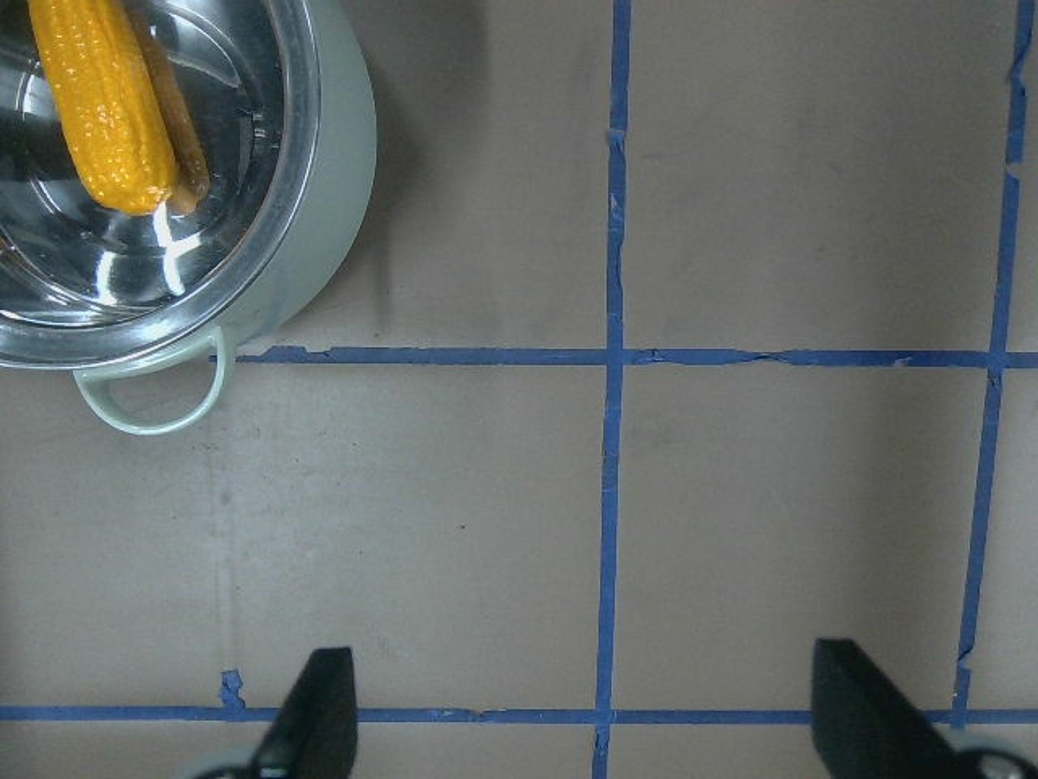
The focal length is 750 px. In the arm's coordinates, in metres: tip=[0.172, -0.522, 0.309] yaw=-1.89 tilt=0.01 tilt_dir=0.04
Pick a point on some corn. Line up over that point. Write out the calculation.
Corn: pixel (94, 68)
Going straight down, the gripper lands at: (546, 443)
Offset right in the picture ~ -0.216 m
Offset up in the picture ~ 0.200 m
Picture right, in the arm's axes = (cos(yaw), sin(yaw)) = (cos(-1.89), sin(-1.89)) = (-0.314, -0.949)
Picture up, in the arm's axes = (-sin(yaw), cos(yaw)) = (0.949, -0.314)
Move = offset right * picture right + offset up * picture up = -0.216 * (-0.314, -0.949) + 0.200 * (0.949, -0.314) = (0.258, 0.142) m
Goal = tip + move = (0.172, -0.522) + (0.258, 0.142) = (0.430, -0.380) m
Length of the move = sqrt(0.258**2 + 0.142**2) = 0.294 m
Lined up before the move (within 0.02 m)? 0.294 >= 0.02, so no
